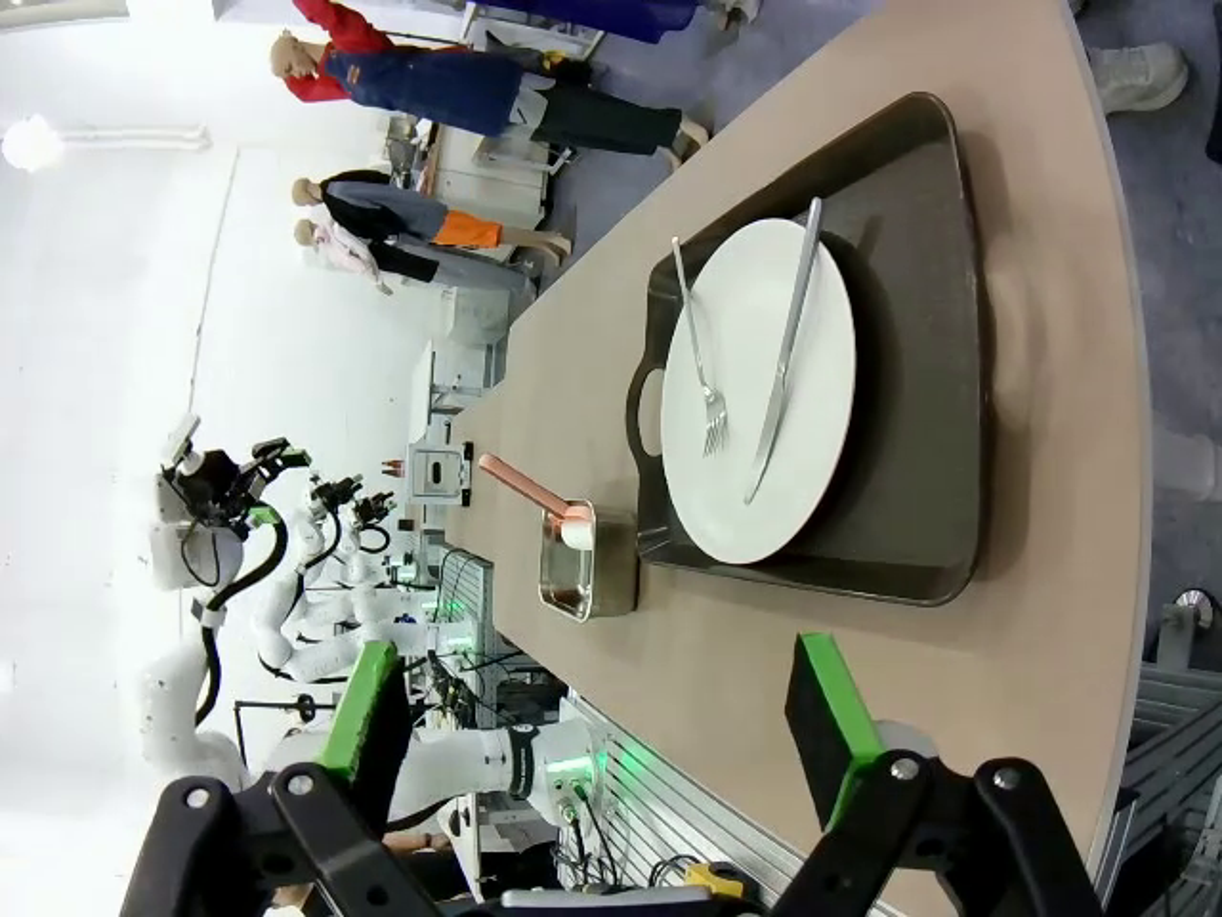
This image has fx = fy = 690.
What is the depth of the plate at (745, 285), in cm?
51.0
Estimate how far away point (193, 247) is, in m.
4.76
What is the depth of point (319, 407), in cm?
525.7
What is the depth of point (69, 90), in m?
3.61
